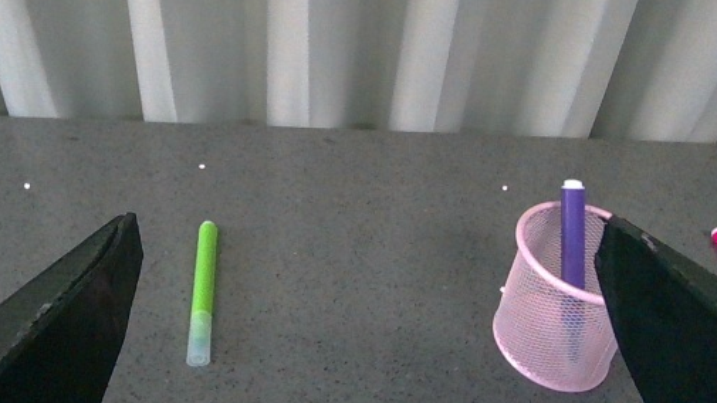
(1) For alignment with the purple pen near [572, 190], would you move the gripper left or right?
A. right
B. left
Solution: A.
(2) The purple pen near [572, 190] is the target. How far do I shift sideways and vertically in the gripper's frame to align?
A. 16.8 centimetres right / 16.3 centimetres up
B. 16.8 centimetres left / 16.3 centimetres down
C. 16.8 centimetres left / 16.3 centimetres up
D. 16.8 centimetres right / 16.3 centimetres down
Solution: D.
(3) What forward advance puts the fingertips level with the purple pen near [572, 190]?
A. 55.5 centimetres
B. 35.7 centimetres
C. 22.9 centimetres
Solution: C.
